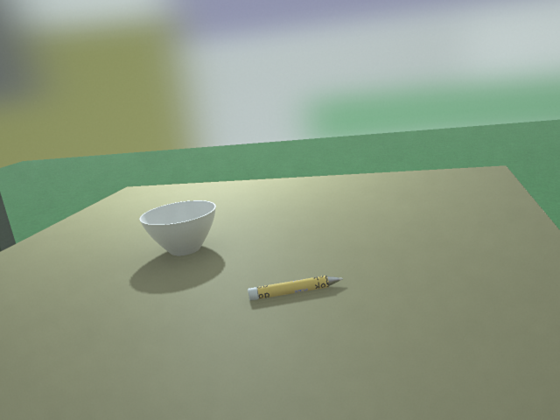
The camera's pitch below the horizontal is 17°.
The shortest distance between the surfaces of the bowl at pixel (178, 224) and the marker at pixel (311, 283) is 5.9 in.
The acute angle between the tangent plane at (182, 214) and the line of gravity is 25°.
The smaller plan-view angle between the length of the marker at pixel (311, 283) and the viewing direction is 84°.
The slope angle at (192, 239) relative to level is 59°.
